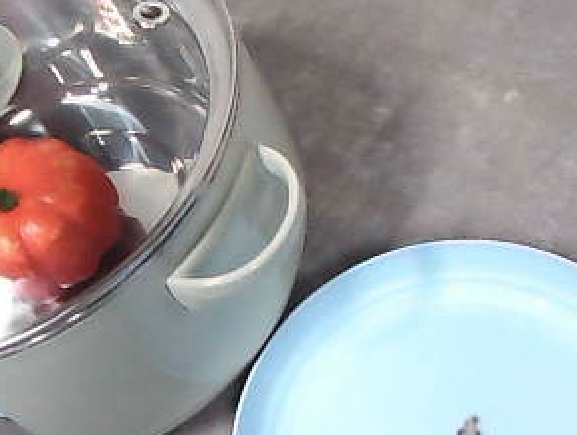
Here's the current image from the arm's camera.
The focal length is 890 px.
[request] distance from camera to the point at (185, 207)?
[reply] 13.7 inches.
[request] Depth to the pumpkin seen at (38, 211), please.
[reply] 15.9 inches.
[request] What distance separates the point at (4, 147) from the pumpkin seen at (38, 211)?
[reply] 1.9 inches.
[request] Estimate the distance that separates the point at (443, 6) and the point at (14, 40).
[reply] 10.8 inches.
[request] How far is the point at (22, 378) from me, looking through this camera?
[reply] 13.6 inches.
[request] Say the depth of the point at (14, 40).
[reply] 14.8 inches.
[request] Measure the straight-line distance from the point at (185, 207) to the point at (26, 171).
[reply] 4.3 inches.
